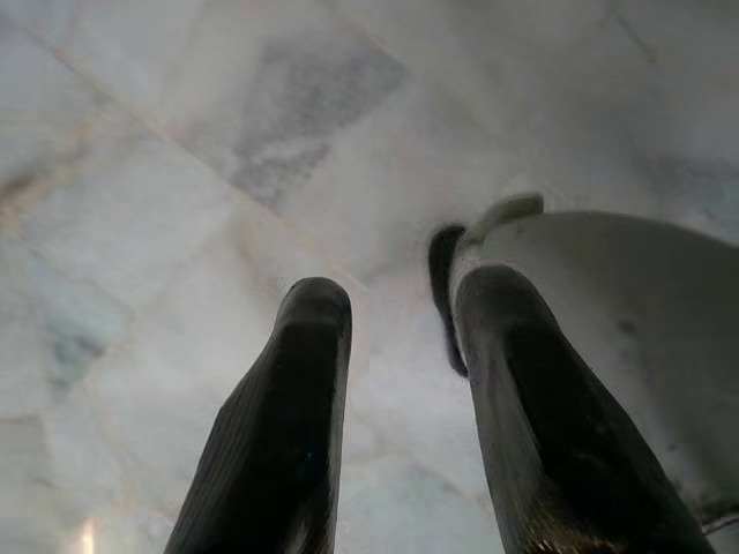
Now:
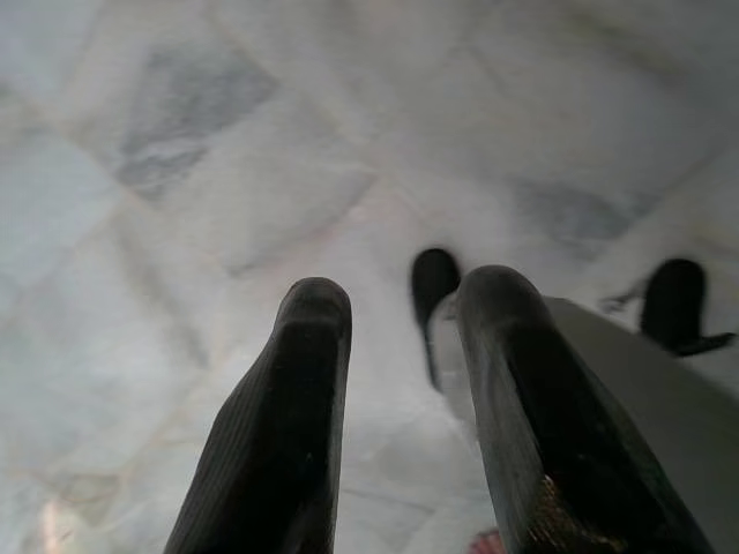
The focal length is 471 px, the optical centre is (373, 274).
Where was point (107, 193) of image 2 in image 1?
[222, 200]
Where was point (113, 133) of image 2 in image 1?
[226, 135]
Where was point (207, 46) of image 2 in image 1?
[326, 36]
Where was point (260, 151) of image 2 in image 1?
[389, 145]
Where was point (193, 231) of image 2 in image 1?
[318, 235]
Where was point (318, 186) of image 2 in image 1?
[453, 178]
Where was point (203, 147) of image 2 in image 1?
[326, 144]
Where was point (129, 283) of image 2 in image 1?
[250, 294]
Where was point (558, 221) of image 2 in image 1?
[714, 199]
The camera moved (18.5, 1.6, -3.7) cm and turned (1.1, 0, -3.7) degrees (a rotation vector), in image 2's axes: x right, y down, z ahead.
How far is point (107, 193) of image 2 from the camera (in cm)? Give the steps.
Same point in image 1: (222, 200)
Lens distortion: small
Corrected for the turn = (222, 200) rotated by (-1.1, 0, 3.7) degrees = (227, 200)
Shift in x = 227 − 107 = 120 px
Pixels from centre = 227 − 373 = -146 px
Depth = (focal length × move right − pixels from centre × move ahead) ÷ shift = (471 × 18.5 − (-146) × (-3.7)) ÷ 120 = (8713.5 − 540.2) ÷ 120 = 8173.3 ÷ 120 = 68.1 cm
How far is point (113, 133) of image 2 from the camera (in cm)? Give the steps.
Same point in image 1: (226, 135)
Lens distortion: small
Corrected for the turn = (226, 135) rotated by (-1.1, 0, 3.7) degrees = (236, 136)
Shift in x = 236 − 113 = 123 px
Pixels from centre = 236 − 373 = -137 px
Depth = (focal length × move right − pixels from centre × move ahead) ÷ shift = (471 × 18.5 − (-137) × (-3.7)) ÷ 123 = (8713.5 − 506.9) ÷ 123 = 8206.6 ÷ 123 = 66.7 cm
